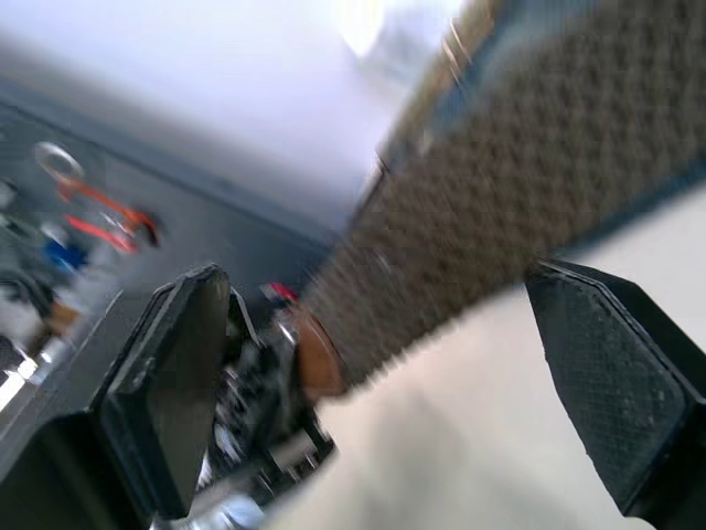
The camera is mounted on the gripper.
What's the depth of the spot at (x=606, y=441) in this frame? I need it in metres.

approx. 0.072 metres

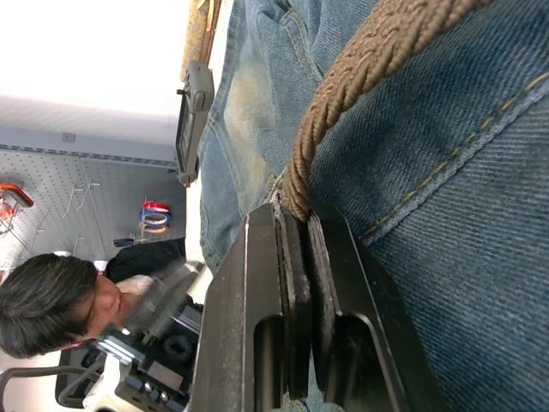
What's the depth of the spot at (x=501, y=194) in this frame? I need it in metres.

approx. 0.071 metres

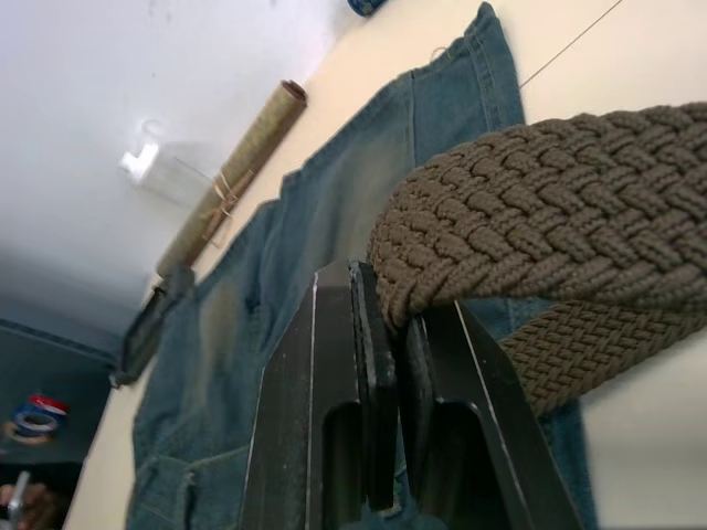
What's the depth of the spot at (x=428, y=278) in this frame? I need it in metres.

approx. 0.064 metres

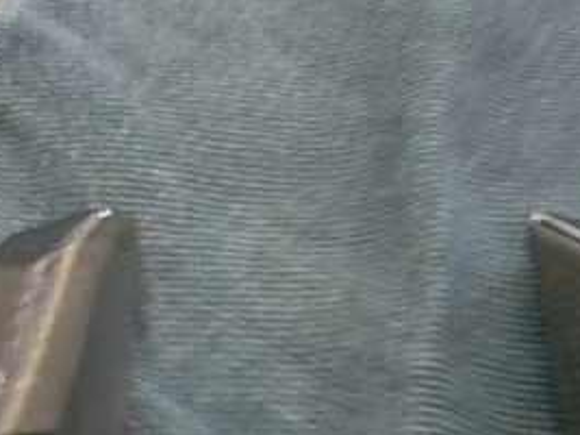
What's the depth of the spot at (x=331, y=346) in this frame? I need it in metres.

approx. 0.097 metres

